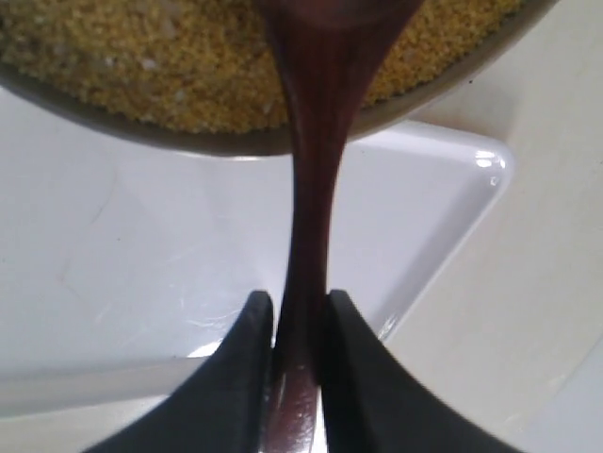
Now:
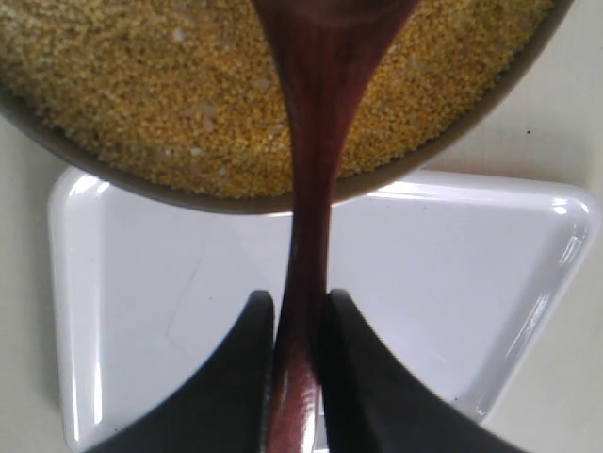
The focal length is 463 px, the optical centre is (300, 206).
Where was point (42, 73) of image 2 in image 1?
out of view
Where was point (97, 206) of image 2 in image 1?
out of view
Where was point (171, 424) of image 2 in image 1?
on the gripper
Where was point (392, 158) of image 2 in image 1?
[377, 99]
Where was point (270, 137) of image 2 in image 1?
[249, 57]
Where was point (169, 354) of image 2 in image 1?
[61, 301]
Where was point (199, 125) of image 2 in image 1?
[155, 28]
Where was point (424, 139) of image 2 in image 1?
[415, 81]
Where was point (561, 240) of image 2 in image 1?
[473, 190]
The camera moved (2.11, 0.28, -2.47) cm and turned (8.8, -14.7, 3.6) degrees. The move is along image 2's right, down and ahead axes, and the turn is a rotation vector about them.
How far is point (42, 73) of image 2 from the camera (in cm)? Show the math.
Match in image 1: out of view, so can't triangulate
Estimated depth ≈ 10.6 cm
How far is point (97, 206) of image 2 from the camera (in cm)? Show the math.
Match in image 1: out of view, so can't triangulate
Estimated depth ≈ 19.1 cm
